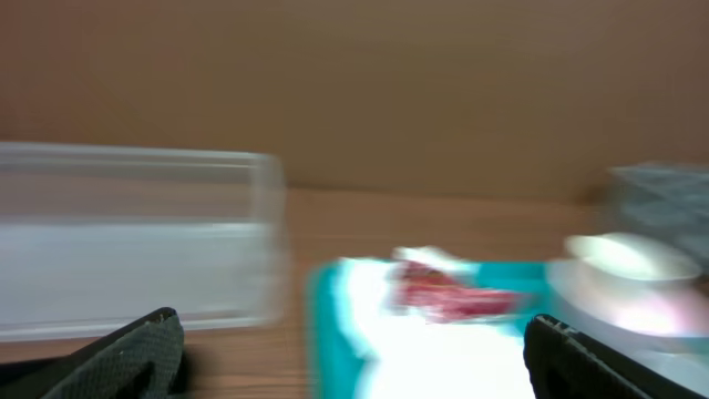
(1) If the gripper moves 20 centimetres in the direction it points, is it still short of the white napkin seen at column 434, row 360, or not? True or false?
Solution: false
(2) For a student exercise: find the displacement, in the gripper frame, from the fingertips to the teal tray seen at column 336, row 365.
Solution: left: 1.6 centimetres, down: 18.6 centimetres, forward: 14.0 centimetres
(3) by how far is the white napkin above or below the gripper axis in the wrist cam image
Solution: down: 18.5 centimetres
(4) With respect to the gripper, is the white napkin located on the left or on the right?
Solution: right
